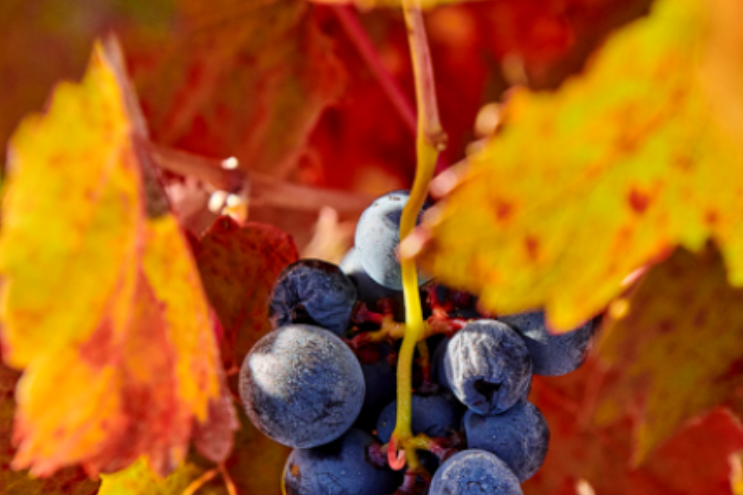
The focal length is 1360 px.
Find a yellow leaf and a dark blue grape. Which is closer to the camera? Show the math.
Yellow leaf: at (97, 289), depth: about 13.5 cm
Dark blue grape: at (302, 386), depth: about 15.6 cm
Comparison: 13.5 < 15.6
Closer: yellow leaf
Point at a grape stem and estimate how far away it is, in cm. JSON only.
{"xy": [406, 224], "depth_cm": 15.3}
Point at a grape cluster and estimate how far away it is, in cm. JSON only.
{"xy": [359, 412], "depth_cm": 16.9}
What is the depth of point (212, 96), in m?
0.194
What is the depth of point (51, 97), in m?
0.131
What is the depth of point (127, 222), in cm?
13.9
